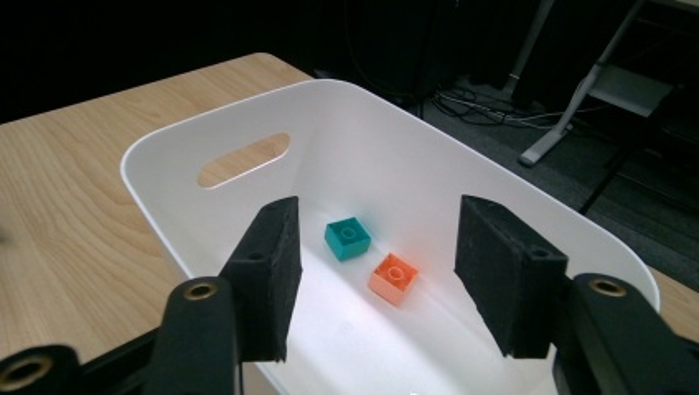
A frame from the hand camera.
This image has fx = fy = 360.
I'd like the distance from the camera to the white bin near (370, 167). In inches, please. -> Maybe 12.1 inches.
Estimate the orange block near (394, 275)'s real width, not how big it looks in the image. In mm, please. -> Probably around 30 millimetres.
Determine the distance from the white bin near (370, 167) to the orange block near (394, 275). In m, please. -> Straight line: 0.096 metres.
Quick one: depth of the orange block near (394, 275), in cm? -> Close to 30.7 centimetres.
